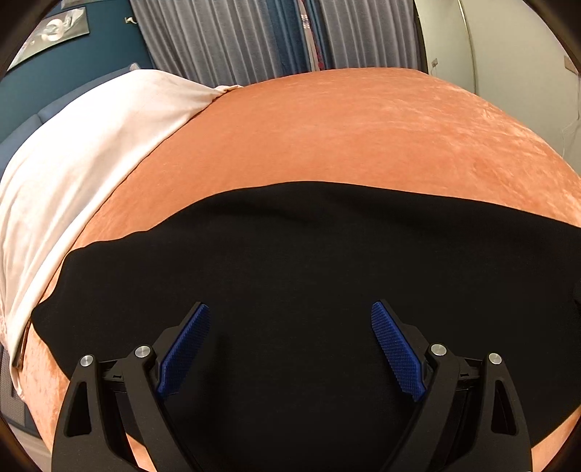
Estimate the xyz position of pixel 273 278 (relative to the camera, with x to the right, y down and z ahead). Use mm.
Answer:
(-11, 22, 142)

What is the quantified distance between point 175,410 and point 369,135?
0.381m

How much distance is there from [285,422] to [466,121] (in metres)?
0.540

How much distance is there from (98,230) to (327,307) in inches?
17.86

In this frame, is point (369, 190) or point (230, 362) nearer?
point (230, 362)

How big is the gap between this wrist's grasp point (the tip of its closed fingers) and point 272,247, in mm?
44

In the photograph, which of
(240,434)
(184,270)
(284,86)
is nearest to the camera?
(240,434)

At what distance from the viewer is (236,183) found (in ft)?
0.910

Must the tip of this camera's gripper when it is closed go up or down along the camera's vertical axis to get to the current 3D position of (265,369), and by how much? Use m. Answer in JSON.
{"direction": "down", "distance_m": 0.032}

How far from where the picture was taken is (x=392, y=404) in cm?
8.3

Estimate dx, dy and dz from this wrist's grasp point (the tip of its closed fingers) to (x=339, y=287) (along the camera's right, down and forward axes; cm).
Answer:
(2.9, -0.9, 0.0)

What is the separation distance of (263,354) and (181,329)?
4.8 cm

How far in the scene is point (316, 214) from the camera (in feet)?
0.542

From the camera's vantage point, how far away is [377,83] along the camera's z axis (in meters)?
0.599

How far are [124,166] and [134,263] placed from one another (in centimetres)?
54.2

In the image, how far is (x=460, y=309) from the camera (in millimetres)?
105

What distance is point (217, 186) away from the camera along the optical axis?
28.6cm

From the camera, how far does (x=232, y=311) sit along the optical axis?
13.2 cm

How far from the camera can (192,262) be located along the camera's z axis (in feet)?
0.533

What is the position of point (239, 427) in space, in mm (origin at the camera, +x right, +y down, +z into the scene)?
(-26, 93, 84)

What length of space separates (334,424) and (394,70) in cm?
142.2

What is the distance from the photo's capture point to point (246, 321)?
0.127 metres

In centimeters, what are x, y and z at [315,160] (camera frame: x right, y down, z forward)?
(3.0, -10.7, 27.6)

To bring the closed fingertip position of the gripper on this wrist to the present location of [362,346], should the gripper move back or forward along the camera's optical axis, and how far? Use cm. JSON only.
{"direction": "back", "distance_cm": 2.4}

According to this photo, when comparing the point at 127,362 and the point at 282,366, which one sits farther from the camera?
the point at 282,366

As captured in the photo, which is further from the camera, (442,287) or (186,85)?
(186,85)

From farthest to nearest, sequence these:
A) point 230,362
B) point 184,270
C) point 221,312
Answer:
point 184,270 → point 221,312 → point 230,362
